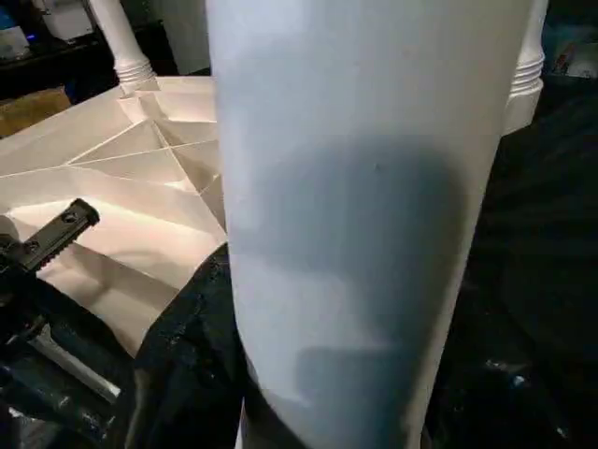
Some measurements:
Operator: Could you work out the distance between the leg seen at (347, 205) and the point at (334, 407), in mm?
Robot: 39 mm
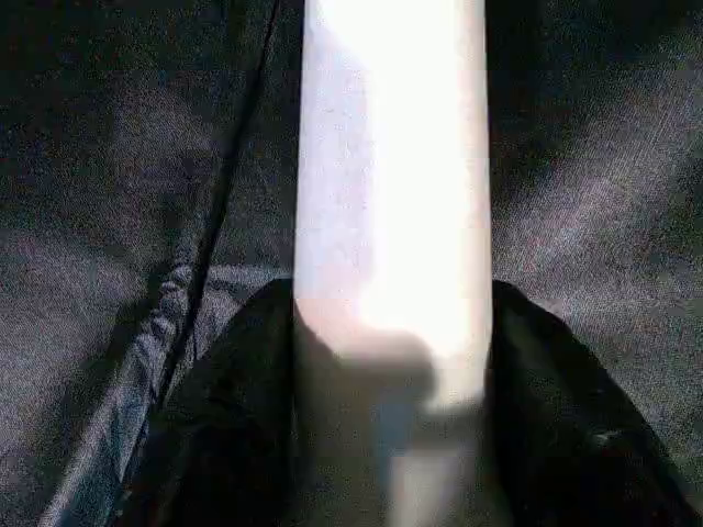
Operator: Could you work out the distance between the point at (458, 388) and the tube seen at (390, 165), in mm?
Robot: 41 mm
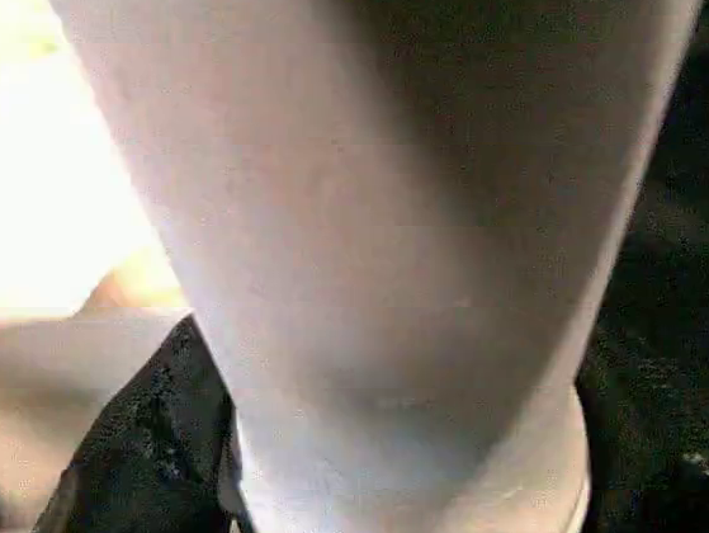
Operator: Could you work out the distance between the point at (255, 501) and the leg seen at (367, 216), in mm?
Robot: 51 mm
